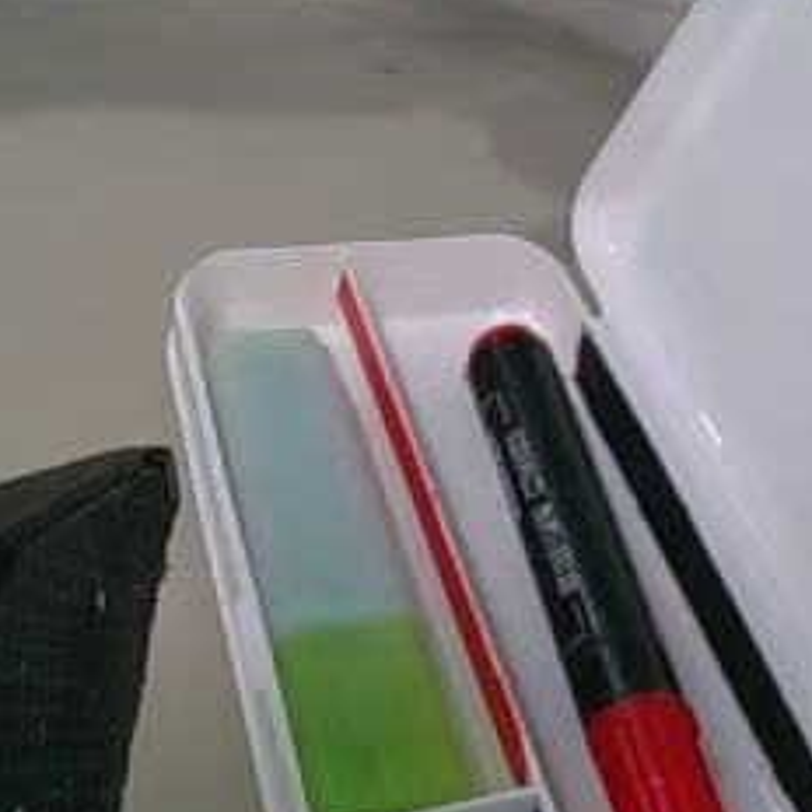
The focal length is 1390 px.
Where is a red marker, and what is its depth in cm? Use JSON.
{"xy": [642, 733], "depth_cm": 23.1}
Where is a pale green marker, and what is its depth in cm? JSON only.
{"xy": [369, 715], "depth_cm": 22.7}
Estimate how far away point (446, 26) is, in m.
0.42
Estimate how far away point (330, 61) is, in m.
0.40
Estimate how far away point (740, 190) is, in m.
0.28
